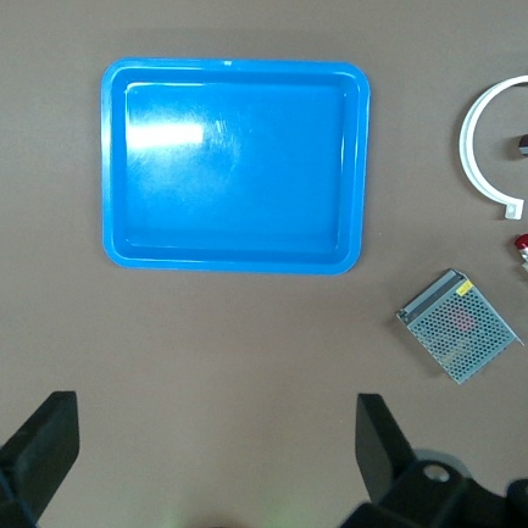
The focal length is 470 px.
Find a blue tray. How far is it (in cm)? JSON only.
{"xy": [115, 162], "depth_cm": 60.7}
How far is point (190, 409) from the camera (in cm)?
67.1
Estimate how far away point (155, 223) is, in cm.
63.4
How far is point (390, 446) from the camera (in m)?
0.12
